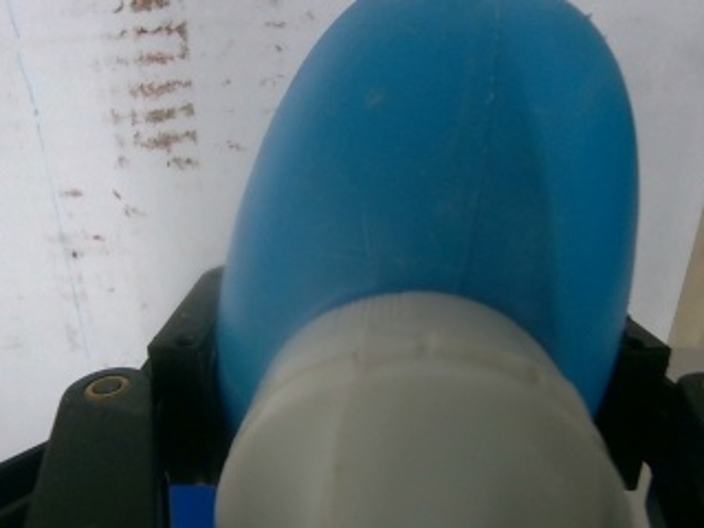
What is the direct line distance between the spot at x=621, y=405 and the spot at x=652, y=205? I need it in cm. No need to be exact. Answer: 17
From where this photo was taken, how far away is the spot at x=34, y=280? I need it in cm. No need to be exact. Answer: 24
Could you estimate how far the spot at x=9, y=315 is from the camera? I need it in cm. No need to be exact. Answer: 24
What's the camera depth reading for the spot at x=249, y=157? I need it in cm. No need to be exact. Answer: 21
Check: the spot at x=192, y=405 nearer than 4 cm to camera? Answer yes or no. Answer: no
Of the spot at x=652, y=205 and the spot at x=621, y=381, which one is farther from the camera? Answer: spot at x=652, y=205
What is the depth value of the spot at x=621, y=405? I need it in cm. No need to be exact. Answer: 9
